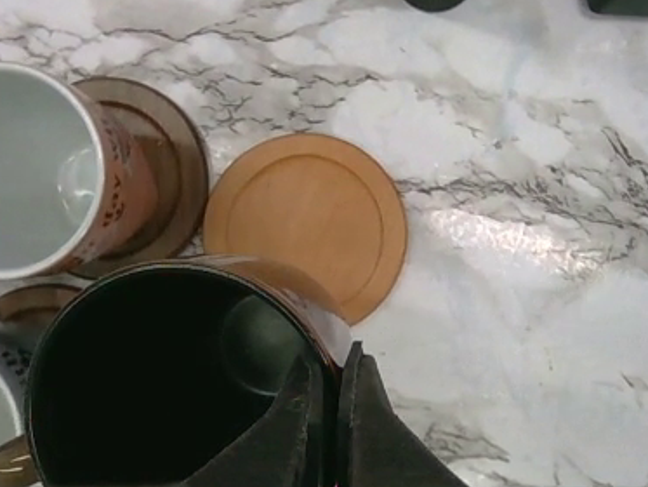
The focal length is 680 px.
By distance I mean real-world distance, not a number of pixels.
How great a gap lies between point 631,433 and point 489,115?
0.521 feet

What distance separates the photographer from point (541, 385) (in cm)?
30.2

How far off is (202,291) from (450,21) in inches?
7.17

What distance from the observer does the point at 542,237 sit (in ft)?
0.992

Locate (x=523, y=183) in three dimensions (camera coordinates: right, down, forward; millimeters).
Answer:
(90, -27, 303)

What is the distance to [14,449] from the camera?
0.163 m

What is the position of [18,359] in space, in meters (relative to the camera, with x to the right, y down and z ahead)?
(-0.103, 0.039, 0.235)

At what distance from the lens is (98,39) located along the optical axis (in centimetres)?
31.7

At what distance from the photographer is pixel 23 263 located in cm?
23.7

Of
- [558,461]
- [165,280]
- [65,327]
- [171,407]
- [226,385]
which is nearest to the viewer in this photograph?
[65,327]

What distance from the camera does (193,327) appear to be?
202mm

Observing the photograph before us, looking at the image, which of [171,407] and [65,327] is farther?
[171,407]

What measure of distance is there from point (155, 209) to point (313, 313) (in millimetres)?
168

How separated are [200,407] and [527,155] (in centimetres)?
18.7

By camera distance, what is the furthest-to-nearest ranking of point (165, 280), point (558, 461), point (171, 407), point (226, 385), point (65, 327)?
point (558, 461) → point (226, 385) → point (171, 407) → point (165, 280) → point (65, 327)

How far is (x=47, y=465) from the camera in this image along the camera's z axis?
0.471 ft

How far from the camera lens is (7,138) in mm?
261

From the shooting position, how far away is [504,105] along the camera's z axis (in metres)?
0.304

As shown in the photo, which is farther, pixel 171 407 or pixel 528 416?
pixel 528 416

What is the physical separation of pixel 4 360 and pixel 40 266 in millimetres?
35

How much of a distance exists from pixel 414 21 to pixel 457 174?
71 mm

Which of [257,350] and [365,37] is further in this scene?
[365,37]

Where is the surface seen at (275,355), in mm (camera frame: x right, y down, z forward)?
(-15, 35, 214)
